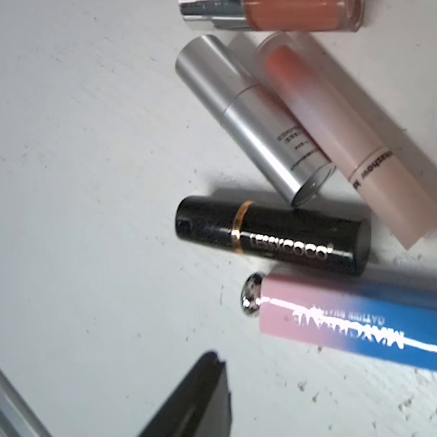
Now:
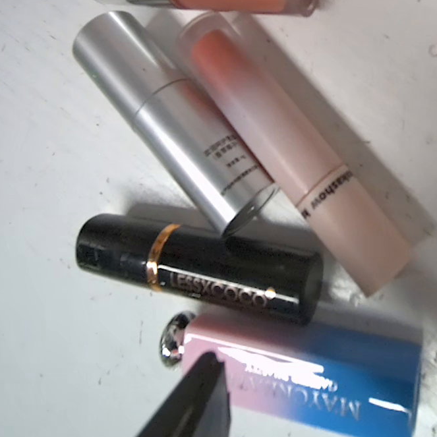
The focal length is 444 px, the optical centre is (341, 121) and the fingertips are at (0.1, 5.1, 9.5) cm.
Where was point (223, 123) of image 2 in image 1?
[290, 117]
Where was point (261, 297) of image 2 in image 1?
[322, 252]
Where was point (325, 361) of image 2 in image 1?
[375, 304]
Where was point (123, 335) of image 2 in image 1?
[207, 297]
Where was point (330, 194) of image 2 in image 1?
[375, 167]
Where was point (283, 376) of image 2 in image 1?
[339, 322]
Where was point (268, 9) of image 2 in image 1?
[325, 27]
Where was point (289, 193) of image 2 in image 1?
[342, 169]
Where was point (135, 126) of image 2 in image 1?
[222, 122]
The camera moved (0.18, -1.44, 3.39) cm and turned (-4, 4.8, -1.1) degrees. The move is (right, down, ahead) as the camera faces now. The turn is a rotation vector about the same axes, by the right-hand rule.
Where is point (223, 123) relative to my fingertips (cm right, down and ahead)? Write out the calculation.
In image 1: (290, 117)
Lens distortion: small
With the camera's turn undone = (290, 117) rotated by (4, -4.8, 1.1) degrees = (252, 84)
Parallax in y = 84 - 123 = -39 px
Pixels from centre = 84 - 121 = -37 px
Depth = (focal length * move down - pixels from centre * move ahead) / parallax = (444 * (-1.44) - (-37) * 3.39) / (-39) = (-639.36 - (-125.43)) / (-39) = -513.93 / (-39) = 13.2 cm
Right of the camera = (x - centre x) * depth / focal length = (223 - 341) * 13.2 / 444 = -3.5 cm
Down from the camera = (y - centre y) * depth / focal length = (123 - 121) * 13.2 / 444 = 0.1 cm
Offset = (right, down, depth) - fingertips = (-3.5, 0.1, 13.2) - (0.1, 5.1, 9.5) = (-3.6, -5.0, 3.7) cm
Between the fingers? no
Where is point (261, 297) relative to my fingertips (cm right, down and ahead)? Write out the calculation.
In image 1: (322, 252)
Lens distortion: small
With the camera's turn undone = (322, 252) rotated by (4, -4.8, 1.1) degrees = (283, 219)
Parallax in y = 219 - 297 = -78 px
Pixels from centre = 219 - 121 = 98 px
Depth = (focal length * move down - pixels from centre * move ahead) / parallax = (444 * (-1.44) - 98 * 3.39) / (-78) = (-639.36 - 332.22) / (-78) = -971.58 / (-78) = 12.5 cm
Right of the camera ≈ -2.2 cm
Down from the camera ≈ 4.6 cm
Offset = (right, down, depth) - fingertips = (-2.2, 4.6, 12.5) - (0.1, 5.1, 9.5) = (-2.3, -0.5, 3.0) cm
Between the fingers? no
